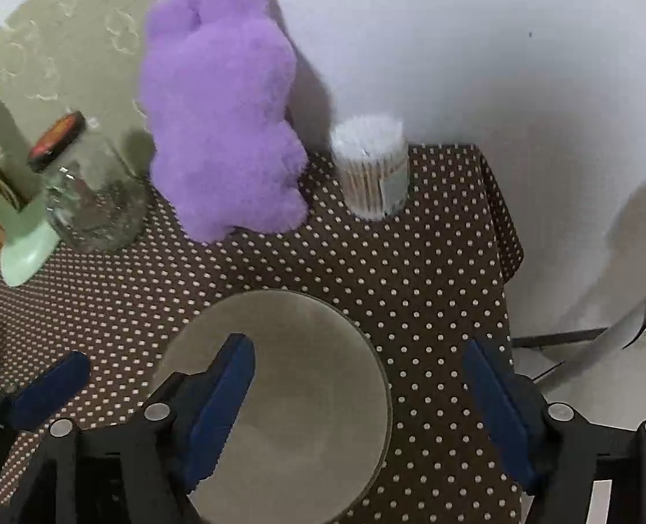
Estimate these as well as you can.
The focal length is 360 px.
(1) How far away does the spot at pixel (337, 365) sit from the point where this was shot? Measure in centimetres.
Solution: 16.8 cm.
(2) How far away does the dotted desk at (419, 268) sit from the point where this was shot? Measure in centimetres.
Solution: 25.4 cm.
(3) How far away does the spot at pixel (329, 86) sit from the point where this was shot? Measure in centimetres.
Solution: 30.0 cm.
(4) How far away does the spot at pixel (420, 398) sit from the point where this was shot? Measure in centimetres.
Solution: 20.4 cm.
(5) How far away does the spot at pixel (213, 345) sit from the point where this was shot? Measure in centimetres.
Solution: 18.6 cm.
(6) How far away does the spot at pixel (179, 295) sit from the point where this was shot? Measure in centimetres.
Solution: 28.7 cm.
